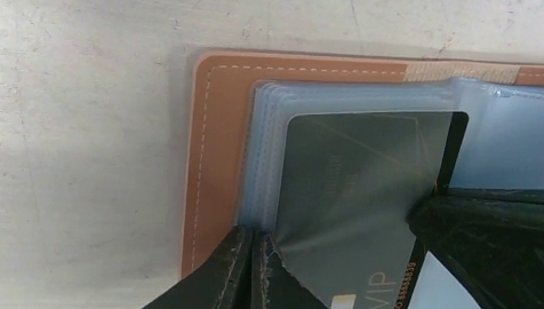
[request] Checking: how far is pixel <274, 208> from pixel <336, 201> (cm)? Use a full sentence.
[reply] Taking depth into account, pixel <274, 208> and pixel <336, 201> are 1.9 centimetres apart.
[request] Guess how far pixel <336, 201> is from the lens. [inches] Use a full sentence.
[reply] Relative to the camera, pixel <336, 201> sits at a depth of 5.7 inches.
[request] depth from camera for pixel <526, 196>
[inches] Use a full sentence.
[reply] Measured from the camera, pixel <526, 196> is 5.5 inches away.
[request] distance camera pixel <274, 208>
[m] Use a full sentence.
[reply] From where the picture was taken, pixel <274, 208> is about 0.140 metres away.
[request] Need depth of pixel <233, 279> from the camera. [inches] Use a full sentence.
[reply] The distance from the camera to pixel <233, 279> is 3.9 inches.
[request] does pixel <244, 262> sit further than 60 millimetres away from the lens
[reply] yes
